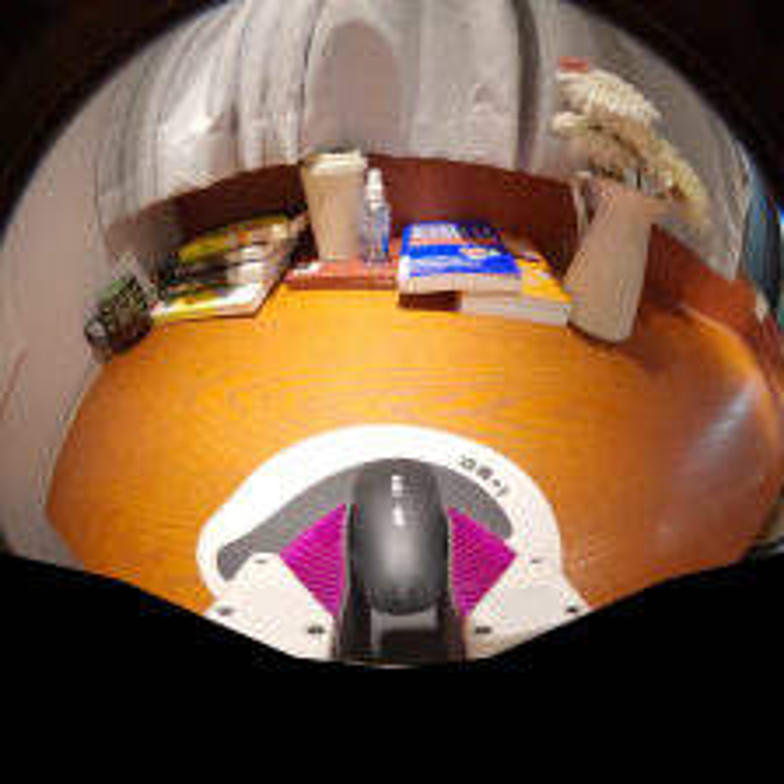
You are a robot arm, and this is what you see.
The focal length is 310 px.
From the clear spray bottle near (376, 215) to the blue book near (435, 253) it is 92 mm.
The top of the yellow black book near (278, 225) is 97 mm above the table.
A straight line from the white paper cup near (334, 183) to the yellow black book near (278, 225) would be 95 mm long.
